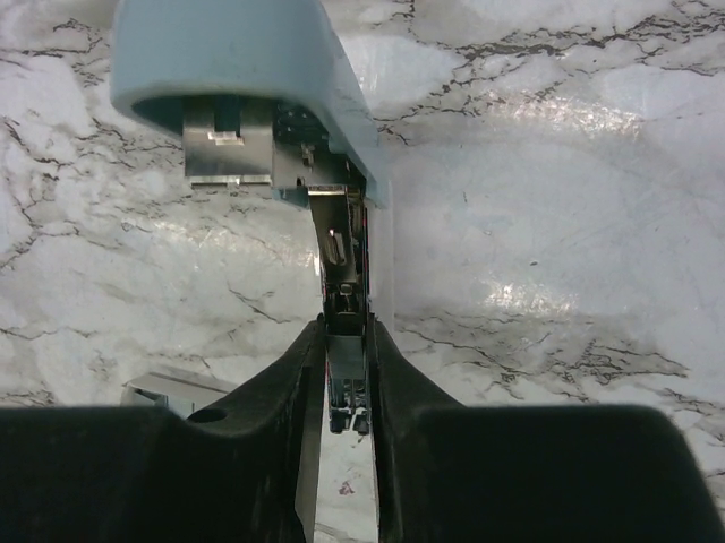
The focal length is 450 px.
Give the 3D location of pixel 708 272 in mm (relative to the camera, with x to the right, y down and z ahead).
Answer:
(123, -1, 158)

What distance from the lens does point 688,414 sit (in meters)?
0.18

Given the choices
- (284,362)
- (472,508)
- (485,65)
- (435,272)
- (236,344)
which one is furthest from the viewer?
(236,344)

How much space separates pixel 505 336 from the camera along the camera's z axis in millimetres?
177

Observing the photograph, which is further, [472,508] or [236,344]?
[236,344]

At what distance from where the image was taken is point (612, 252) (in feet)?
0.53

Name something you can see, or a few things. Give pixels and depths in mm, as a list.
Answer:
- stapler [244,68]: 62 mm

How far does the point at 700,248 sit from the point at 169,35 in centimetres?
17.6

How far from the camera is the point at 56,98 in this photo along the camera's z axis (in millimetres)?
173

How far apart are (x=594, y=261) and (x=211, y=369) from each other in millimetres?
166

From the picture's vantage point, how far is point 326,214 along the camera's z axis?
11.9cm

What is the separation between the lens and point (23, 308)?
0.21 meters

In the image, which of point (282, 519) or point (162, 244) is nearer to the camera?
point (282, 519)

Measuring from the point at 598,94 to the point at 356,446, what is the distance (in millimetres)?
171

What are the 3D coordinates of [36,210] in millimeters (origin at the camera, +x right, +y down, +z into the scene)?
(-142, -27, 189)

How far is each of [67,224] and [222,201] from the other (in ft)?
0.24

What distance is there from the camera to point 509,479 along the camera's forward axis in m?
0.03

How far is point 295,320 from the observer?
188mm
